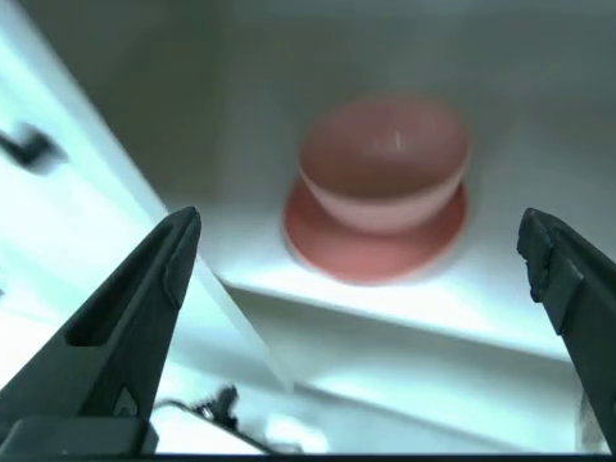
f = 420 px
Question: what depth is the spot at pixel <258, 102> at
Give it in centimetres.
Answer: It's roughly 51.9 centimetres from the lens.

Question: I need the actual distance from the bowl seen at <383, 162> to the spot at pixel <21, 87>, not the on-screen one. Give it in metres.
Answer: I'd say 0.277 metres.

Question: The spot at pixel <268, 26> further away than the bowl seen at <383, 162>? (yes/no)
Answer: Yes.

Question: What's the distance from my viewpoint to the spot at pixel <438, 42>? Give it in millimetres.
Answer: That's 496 millimetres.

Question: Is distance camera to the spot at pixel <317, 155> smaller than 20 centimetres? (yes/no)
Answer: No.

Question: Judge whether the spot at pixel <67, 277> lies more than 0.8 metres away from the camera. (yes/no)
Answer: No.

